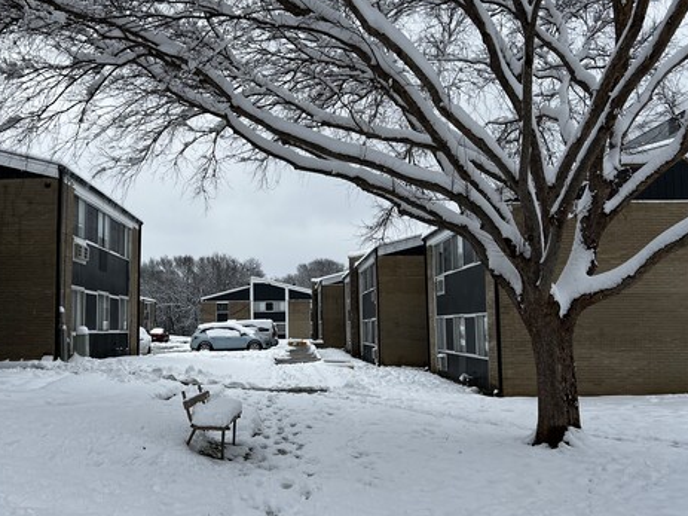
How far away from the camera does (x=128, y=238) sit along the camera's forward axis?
25.3m

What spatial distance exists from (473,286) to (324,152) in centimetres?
1108

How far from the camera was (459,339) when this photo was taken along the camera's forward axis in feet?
61.6

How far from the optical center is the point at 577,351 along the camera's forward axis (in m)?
15.2

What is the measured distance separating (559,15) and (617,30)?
112 centimetres

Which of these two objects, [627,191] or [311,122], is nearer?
[627,191]

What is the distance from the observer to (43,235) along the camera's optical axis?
54.6 feet

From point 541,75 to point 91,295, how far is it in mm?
16660

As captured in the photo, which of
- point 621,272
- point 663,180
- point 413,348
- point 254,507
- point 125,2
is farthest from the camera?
point 413,348

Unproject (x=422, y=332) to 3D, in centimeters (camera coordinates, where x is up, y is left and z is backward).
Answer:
(-299, -313, -2392)

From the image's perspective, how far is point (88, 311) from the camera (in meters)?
20.0

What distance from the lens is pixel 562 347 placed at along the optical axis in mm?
7842

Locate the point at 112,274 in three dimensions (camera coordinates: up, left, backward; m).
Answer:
(-0.65, 9.18, -22.67)

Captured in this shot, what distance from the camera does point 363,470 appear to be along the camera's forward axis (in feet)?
22.4

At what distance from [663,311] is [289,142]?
11.9 m

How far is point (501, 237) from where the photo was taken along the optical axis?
783 centimetres

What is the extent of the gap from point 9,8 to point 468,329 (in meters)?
14.6

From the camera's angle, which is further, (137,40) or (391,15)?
(391,15)

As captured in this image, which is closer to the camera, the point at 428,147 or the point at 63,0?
the point at 63,0

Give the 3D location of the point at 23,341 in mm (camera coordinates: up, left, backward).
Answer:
(-2401, 9257, -16268)

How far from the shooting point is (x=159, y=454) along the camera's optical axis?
22.1 ft

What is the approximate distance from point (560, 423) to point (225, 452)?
14.1 ft

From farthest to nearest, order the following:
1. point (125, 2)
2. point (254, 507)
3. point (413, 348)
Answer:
point (413, 348), point (125, 2), point (254, 507)
